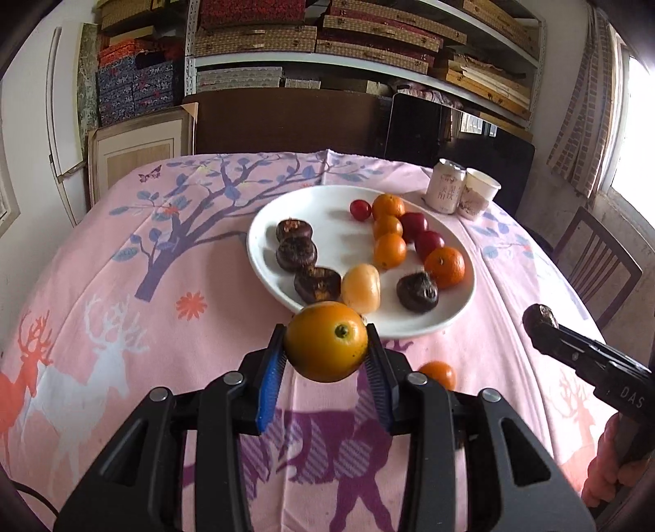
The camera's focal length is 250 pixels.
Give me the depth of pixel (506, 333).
22.4 centimetres

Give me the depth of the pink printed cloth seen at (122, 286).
21.1 centimetres

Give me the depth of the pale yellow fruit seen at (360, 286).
20.1 centimetres

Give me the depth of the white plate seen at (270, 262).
24.8 centimetres

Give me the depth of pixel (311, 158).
50.4 centimetres

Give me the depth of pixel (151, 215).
31.3 centimetres

